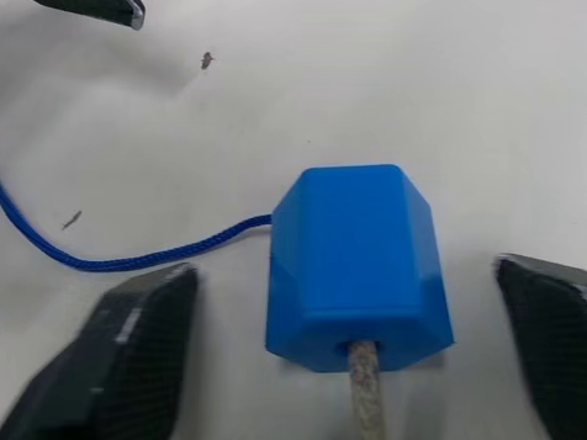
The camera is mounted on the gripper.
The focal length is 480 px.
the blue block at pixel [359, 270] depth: 8.2 centimetres
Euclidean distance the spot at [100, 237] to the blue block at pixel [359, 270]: 6.7 centimetres
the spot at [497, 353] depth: 9.4 centimetres
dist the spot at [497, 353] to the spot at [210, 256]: 6.5 centimetres
